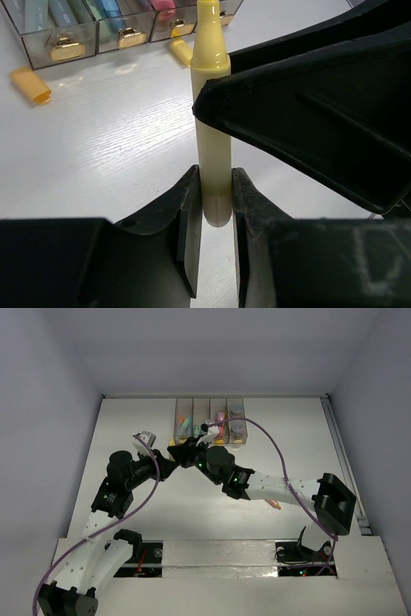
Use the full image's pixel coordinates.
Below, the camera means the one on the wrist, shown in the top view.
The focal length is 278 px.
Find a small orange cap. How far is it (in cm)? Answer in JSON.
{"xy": [32, 85], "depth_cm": 30.5}
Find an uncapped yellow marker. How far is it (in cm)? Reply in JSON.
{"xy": [211, 134], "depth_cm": 10.2}
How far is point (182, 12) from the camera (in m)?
0.389
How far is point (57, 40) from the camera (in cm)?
30.5
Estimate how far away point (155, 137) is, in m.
0.365
